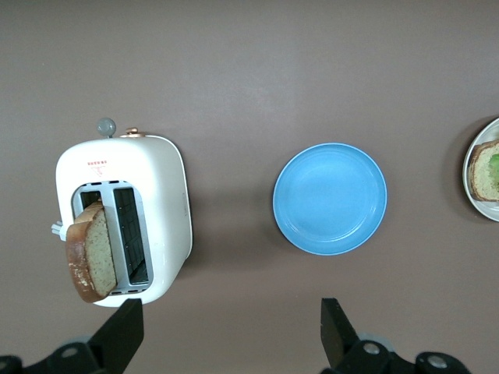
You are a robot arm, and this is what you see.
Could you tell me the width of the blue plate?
Approximately 198 mm
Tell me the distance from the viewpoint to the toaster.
Approximately 391 mm
